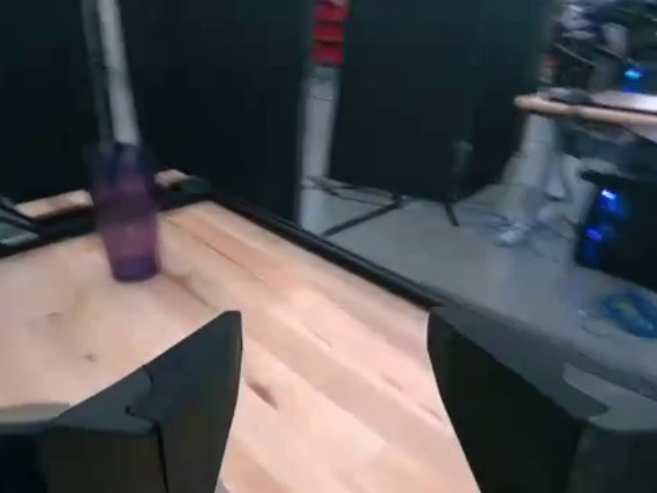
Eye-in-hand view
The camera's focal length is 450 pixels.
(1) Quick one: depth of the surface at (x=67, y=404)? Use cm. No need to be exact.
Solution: 37 cm
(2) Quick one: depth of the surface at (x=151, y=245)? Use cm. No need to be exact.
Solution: 54 cm
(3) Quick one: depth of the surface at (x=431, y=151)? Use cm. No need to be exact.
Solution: 293 cm
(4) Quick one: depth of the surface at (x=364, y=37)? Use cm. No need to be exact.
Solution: 277 cm
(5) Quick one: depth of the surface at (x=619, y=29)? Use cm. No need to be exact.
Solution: 243 cm
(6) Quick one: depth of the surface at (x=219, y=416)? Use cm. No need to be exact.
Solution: 8 cm
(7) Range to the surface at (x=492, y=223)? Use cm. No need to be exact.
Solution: 290 cm
